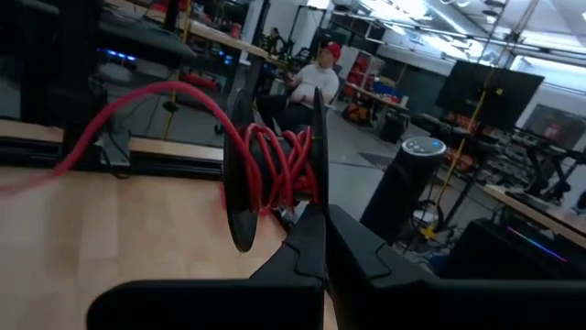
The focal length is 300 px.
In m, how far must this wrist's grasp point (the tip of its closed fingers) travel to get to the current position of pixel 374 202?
0.926

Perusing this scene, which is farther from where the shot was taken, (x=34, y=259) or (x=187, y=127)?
(x=187, y=127)

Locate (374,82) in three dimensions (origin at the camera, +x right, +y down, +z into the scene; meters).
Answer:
(1.430, -1.517, 5.339)

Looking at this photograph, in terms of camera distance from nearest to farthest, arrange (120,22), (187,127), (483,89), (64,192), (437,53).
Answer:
(64,192)
(120,22)
(483,89)
(187,127)
(437,53)

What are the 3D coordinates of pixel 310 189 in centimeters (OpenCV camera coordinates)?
(0.6, 0.9, 11.6)

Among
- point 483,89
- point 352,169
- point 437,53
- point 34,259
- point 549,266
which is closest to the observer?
point 34,259

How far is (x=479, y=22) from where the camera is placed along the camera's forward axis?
15.064 feet

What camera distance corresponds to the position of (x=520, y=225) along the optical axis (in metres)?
1.926

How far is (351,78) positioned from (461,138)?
348.0cm

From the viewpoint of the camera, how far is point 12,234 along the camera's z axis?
0.377 m

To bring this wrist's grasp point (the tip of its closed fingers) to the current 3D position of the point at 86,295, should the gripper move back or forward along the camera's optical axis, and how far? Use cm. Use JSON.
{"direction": "forward", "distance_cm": 23.1}

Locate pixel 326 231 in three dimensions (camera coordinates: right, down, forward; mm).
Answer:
(9, 18, 84)

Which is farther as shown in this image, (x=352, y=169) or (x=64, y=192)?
(x=352, y=169)

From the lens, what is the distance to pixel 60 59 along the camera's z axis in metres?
0.450

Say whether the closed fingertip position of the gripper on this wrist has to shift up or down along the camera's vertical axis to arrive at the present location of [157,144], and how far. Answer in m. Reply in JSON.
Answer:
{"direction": "up", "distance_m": 0.071}

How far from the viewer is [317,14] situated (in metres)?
4.866

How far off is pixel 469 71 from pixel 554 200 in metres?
1.130

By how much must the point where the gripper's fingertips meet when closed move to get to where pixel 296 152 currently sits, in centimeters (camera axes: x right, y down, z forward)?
(-1.0, -2.4, 0.9)

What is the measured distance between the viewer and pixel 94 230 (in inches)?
16.86

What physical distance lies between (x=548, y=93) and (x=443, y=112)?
10.102 ft

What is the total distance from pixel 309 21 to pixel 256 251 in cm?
506.3

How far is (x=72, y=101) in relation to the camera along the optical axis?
0.472m

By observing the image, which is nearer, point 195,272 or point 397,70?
point 195,272

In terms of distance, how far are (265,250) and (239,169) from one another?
0.442 m

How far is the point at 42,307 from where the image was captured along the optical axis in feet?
1.027

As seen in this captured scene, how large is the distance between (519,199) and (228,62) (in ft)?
9.114

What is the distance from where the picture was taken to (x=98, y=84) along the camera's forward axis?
0.496 meters
